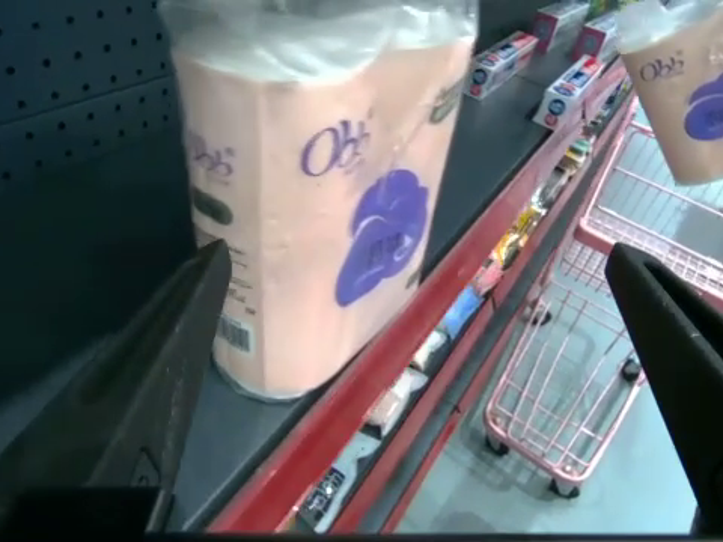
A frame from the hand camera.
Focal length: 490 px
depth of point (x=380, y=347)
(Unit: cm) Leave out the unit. 32.2
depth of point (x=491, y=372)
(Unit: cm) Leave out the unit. 149.5
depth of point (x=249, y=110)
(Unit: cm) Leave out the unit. 17.0
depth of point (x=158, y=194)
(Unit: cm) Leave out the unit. 41.3
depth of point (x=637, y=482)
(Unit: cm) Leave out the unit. 130.5
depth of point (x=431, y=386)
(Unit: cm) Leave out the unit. 84.2
